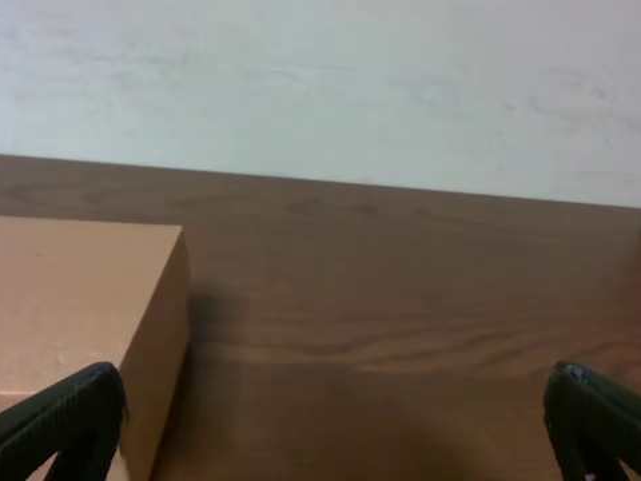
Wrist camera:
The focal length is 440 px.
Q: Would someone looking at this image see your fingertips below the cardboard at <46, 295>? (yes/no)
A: Yes.
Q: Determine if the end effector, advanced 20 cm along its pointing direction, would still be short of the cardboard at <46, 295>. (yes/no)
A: No.
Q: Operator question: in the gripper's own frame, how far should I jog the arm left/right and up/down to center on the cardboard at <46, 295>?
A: You'd move 13.9 cm to the left and 4.1 cm down.
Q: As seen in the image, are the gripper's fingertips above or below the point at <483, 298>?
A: The gripper's fingertips appear below the point at <483, 298> in the image.
